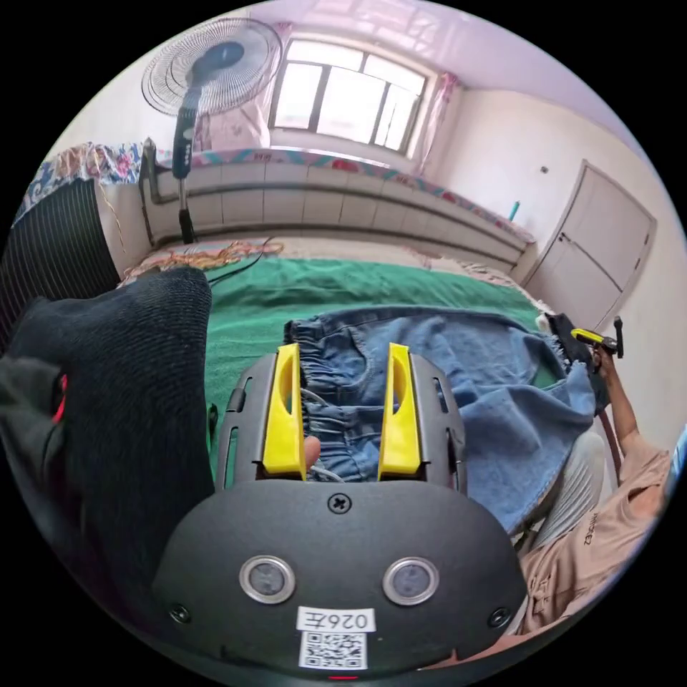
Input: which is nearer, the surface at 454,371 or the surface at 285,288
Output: the surface at 454,371
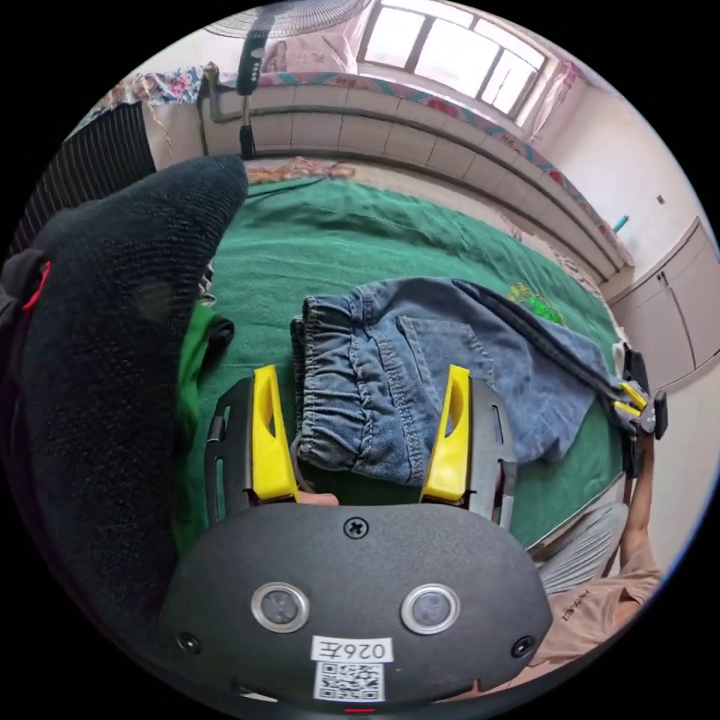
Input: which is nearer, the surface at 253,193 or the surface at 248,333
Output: the surface at 248,333
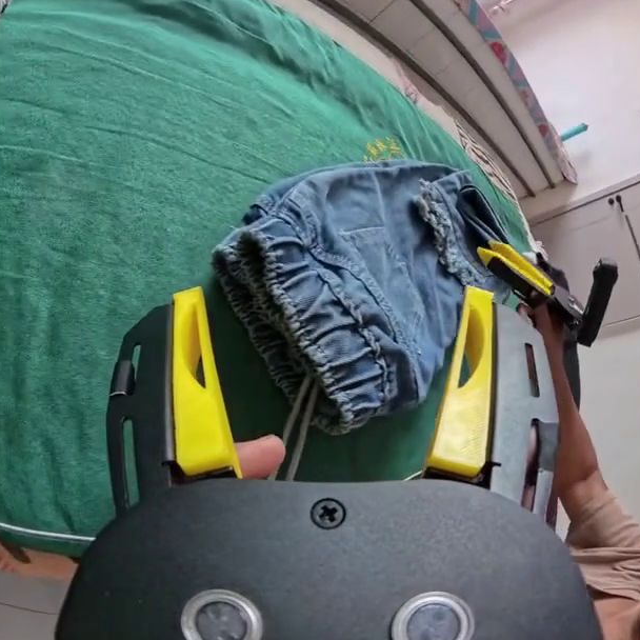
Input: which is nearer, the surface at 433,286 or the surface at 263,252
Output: the surface at 263,252
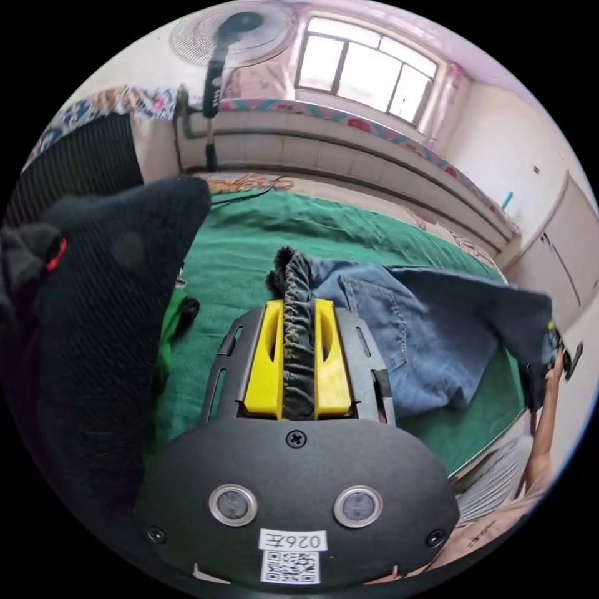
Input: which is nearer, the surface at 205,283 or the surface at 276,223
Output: the surface at 205,283
